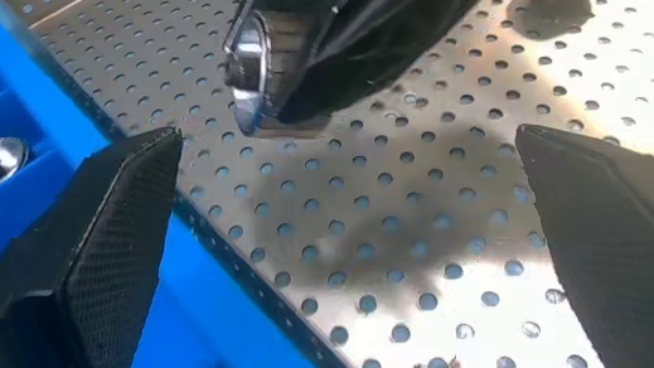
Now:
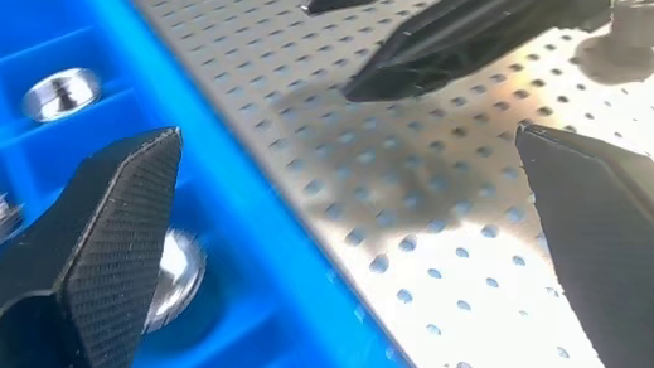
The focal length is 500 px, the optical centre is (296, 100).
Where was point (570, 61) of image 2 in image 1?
[503, 24]
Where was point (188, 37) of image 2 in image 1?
[122, 76]
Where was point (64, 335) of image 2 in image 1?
on the gripper
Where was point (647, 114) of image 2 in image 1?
[587, 62]
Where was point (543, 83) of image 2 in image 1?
[481, 52]
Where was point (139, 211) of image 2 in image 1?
on the gripper
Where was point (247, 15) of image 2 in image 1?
[179, 42]
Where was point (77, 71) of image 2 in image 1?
out of view
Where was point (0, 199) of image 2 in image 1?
out of view
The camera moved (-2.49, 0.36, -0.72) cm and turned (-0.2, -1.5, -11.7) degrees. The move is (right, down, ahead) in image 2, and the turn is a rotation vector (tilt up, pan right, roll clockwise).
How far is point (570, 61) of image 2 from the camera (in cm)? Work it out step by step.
Same point in image 1: (503, 24)
Lens distortion: small
Without the rotation = (503, 24) rotated by (0.2, 1.5, 11.7) degrees = (530, 67)
Disparity in x = 530 − 570 = -40 px
Pixels from centre = 530 − 296 = 234 px
Depth = (focal length × move right − pixels from centre × move ahead) ÷ disparity = (500 × (-2.49) − 234 × (-0.72)) ÷ (-40) = (-1245 − (-168.48)) ÷ (-40) = -1076.52 ÷ (-40) = 26.9 cm
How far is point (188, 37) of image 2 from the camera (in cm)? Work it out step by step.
Same point in image 1: (122, 76)
Lens distortion: small
Without the rotation = (122, 76) rotated by (0.2, 1.5, 11.7) degrees = (145, 41)
Disparity in x = 145 − 188 = -43 px
Pixels from centre = 145 − 296 = -151 px
Depth = (focal length × move right − pixels from centre × move ahead) ÷ disparity = (500 × (-2.49) − (-151) × (-0.72)) ÷ (-43) = (-1245 − 108.72) ÷ (-43) = -1353.72 ÷ (-43) = 31.5 cm
